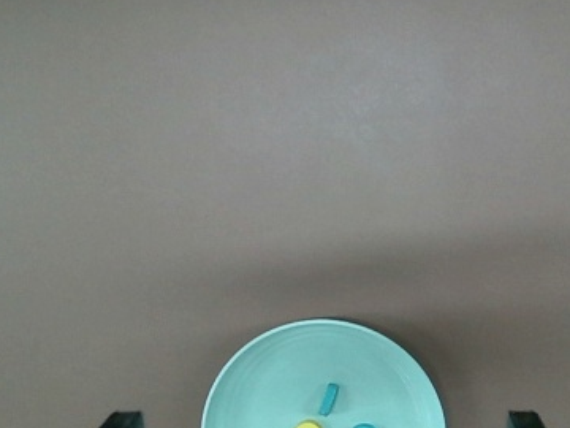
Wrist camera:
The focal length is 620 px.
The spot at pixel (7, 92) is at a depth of 54 cm.
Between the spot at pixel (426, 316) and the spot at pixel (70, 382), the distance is 31 cm.
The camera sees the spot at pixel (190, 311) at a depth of 53 cm.
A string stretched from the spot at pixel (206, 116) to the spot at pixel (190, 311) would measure 16 cm.
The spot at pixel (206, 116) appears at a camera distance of 52 cm.
